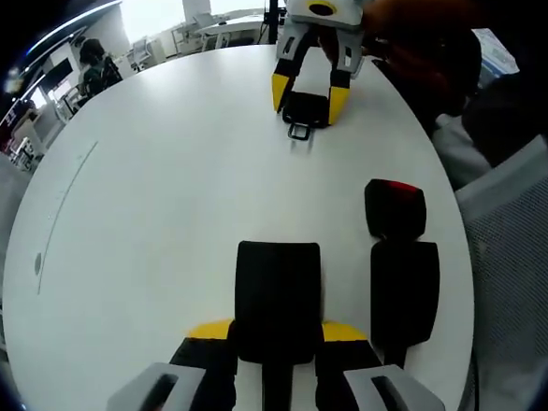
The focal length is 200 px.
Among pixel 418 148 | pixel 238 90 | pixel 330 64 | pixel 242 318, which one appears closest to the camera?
pixel 242 318

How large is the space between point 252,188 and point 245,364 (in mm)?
145

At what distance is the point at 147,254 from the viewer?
0.484 feet

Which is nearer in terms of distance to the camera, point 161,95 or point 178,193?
point 178,193

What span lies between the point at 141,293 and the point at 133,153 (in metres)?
0.190

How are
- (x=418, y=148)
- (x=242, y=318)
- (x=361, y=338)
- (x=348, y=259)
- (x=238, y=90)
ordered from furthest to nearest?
1. (x=238, y=90)
2. (x=418, y=148)
3. (x=348, y=259)
4. (x=242, y=318)
5. (x=361, y=338)

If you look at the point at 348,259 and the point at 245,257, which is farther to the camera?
the point at 348,259

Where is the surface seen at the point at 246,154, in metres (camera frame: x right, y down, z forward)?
(-0.028, -0.053, 0.198)

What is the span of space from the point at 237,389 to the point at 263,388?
30 mm

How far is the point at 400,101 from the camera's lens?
0.274 m

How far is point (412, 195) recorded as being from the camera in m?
0.132

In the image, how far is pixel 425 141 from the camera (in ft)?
0.715

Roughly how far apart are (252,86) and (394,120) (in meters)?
0.224

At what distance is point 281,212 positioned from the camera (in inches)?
6.44

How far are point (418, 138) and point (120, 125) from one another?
498 millimetres

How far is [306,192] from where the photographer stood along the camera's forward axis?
172 mm

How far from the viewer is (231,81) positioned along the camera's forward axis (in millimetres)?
294

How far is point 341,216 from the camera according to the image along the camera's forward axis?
160 mm

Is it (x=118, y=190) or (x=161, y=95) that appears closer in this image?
(x=118, y=190)

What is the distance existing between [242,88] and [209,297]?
0.296m

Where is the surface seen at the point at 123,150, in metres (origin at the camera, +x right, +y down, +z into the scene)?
(-0.220, -0.087, 0.224)

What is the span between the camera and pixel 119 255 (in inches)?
5.79

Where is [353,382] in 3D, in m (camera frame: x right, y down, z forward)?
(0.026, 0.057, 0.041)
